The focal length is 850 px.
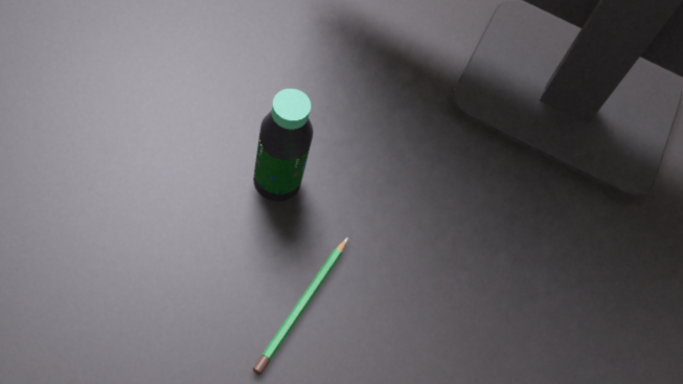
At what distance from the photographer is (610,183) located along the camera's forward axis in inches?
32.60

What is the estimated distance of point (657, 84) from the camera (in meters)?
0.897

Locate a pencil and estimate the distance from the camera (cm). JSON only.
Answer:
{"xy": [298, 310], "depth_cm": 71.7}

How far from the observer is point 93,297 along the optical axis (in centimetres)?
70.2

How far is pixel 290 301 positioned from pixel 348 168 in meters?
0.145

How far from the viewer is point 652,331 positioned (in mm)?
769

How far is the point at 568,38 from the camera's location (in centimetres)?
90.7

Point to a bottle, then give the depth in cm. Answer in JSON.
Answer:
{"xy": [283, 147], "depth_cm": 69.0}

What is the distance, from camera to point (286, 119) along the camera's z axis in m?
0.665

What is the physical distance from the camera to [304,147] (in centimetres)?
69.9

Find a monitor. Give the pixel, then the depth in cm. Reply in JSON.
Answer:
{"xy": [628, 7], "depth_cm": 72.0}

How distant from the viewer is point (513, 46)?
88.9 centimetres

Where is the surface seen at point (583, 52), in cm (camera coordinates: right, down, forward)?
(22.5, -13.0, 78.3)

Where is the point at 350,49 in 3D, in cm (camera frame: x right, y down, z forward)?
(1.0, -14.6, 86.5)

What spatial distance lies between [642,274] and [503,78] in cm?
23.8

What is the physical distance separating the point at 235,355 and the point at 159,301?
0.257 ft

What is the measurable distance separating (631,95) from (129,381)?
574 mm
